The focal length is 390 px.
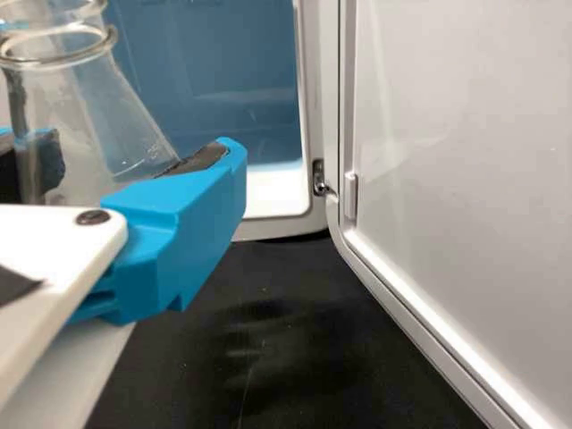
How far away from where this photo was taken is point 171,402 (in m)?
0.234

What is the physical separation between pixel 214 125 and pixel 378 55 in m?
0.336

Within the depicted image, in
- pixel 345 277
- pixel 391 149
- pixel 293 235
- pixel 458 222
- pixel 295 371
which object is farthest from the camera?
pixel 293 235

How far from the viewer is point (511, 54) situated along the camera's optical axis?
136mm

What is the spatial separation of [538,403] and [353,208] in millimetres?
150

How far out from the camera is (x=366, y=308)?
277 mm

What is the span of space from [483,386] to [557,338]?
55 millimetres

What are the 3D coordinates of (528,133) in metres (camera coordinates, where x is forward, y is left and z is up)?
(0.137, -0.086, 0.029)

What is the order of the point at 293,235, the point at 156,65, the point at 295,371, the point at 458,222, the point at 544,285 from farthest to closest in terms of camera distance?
the point at 156,65, the point at 293,235, the point at 295,371, the point at 458,222, the point at 544,285

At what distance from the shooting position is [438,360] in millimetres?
221

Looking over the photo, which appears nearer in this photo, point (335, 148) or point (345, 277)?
point (335, 148)

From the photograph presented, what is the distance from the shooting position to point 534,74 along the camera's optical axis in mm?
130

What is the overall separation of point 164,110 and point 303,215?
0.269 m

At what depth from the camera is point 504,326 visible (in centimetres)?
17.3

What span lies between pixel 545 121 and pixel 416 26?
0.076 m

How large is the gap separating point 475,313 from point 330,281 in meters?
0.128

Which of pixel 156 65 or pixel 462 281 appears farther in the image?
pixel 156 65

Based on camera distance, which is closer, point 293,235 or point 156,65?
point 293,235

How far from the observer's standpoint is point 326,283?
0.302 m

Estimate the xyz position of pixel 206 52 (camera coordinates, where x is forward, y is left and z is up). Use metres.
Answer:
(0.467, 0.091, 0.194)

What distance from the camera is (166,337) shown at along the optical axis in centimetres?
27.5

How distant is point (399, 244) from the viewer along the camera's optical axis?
0.773ft

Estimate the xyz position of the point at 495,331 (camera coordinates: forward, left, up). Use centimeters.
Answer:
(17.9, -9.7, -5.3)
